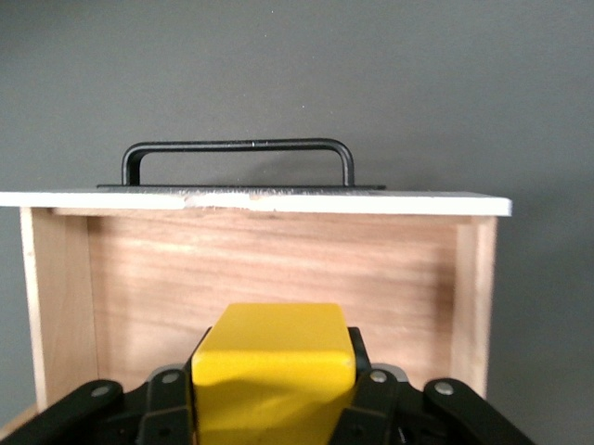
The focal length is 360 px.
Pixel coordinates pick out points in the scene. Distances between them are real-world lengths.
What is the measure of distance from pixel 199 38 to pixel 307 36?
0.114 metres

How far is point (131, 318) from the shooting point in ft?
1.000

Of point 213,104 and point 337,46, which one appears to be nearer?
point 337,46

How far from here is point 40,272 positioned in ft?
0.859

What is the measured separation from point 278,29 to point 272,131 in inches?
3.93

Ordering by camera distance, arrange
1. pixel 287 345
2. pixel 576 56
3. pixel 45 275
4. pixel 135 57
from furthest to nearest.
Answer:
1. pixel 135 57
2. pixel 576 56
3. pixel 45 275
4. pixel 287 345

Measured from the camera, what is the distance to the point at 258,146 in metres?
0.237

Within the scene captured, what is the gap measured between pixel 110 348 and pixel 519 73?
1.461 feet

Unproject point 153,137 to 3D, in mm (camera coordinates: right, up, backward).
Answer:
(-162, 96, -398)

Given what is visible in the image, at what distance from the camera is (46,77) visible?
1.332 ft

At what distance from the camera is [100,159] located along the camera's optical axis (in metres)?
0.413

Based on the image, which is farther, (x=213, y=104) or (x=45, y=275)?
(x=213, y=104)

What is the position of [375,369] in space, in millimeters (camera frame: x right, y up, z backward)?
(25, -49, -120)

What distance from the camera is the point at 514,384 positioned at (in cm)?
38.1

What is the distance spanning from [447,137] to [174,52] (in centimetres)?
29.6

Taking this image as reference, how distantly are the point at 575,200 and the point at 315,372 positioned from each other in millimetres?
357

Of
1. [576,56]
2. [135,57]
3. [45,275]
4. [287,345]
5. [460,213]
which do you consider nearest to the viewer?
[287,345]

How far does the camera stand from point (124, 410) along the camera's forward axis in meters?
0.108

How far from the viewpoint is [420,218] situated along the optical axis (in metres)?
0.251

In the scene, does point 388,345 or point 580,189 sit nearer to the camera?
point 388,345

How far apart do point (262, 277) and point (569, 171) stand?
305 millimetres

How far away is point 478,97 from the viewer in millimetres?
339

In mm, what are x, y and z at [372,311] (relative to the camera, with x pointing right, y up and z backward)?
(55, -67, -271)
